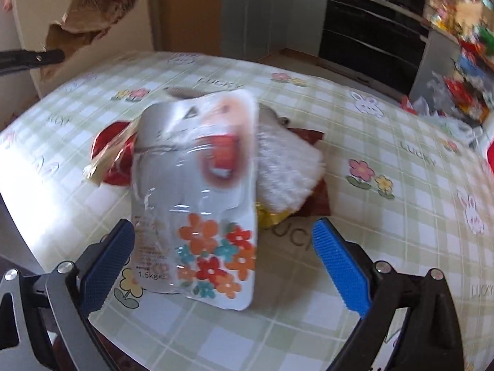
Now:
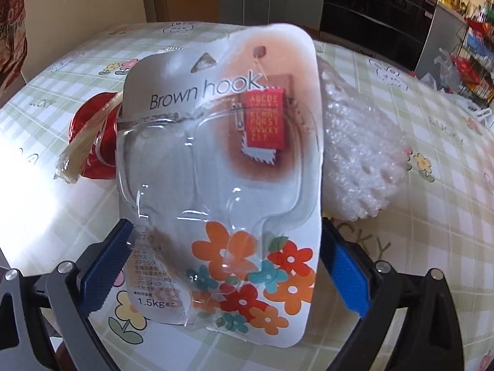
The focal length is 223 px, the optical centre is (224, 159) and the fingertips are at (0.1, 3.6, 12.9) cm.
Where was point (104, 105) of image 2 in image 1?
[121, 131]
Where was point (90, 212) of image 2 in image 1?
[105, 212]
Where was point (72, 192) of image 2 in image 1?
[91, 195]
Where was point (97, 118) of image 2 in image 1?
[117, 141]
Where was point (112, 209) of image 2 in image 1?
[122, 209]
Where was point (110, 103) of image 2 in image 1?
[125, 130]
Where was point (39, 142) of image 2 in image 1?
[59, 155]
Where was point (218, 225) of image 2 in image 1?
[196, 215]
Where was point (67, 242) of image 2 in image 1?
[85, 234]
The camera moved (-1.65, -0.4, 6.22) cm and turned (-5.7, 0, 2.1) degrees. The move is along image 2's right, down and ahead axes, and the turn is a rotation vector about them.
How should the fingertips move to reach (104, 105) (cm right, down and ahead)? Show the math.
Same point in image 1: (121, 131)
Lens distortion: too large to triangulate
Depth by eye ≈ 16.8 cm
Right of the camera ≈ -10.3 cm
Down from the camera ≈ -4.6 cm
Offset = (right, down, depth) - fingertips = (-10.3, -4.6, 16.8) - (0.1, 3.6, 12.9) = (-10.4, -8.2, 3.9) cm
Between the fingers? no
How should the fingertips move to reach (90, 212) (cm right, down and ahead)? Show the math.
Same point in image 1: (105, 212)
Lens distortion: too large to triangulate
Depth by eye ≈ 16.0 cm
Right of the camera ≈ -11.4 cm
Down from the camera ≈ 4.6 cm
Offset = (right, down, depth) - fingertips = (-11.4, 4.6, 16.0) - (0.1, 3.6, 12.9) = (-11.5, 1.0, 3.1) cm
Between the fingers? no
